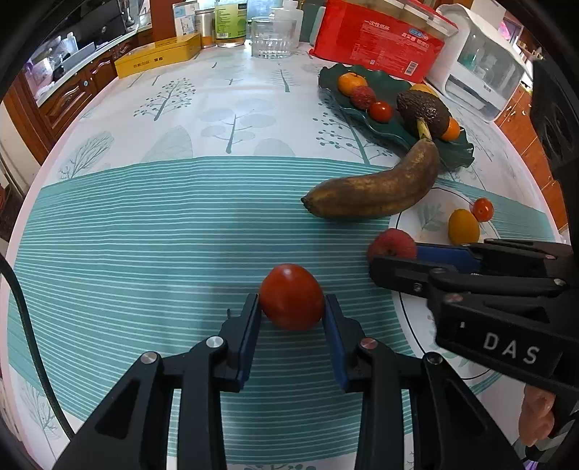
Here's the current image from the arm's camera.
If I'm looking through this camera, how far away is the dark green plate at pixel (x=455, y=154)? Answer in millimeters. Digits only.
216
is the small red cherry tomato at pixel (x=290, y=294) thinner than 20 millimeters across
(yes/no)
no
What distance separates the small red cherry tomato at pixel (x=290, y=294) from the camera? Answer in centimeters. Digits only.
10.5
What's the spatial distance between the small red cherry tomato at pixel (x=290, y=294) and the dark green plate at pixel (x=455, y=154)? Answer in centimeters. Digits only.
28.6
